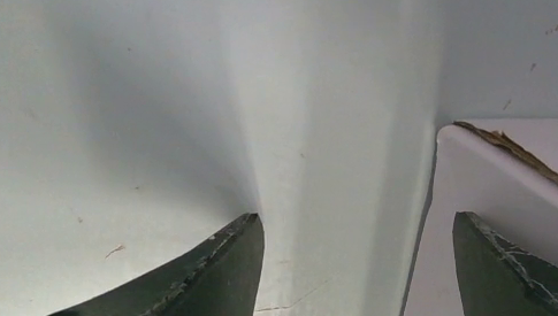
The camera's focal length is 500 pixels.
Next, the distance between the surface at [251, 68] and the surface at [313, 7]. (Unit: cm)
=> 2.3 cm
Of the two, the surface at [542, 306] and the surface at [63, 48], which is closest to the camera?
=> the surface at [542, 306]
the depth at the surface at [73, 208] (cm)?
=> 14.0 cm
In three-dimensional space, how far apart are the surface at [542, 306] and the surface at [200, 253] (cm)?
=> 7.0 cm
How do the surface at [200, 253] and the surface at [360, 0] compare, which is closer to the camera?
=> the surface at [200, 253]
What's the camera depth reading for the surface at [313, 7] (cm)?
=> 13.3 cm
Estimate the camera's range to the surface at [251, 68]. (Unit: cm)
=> 13.6 cm
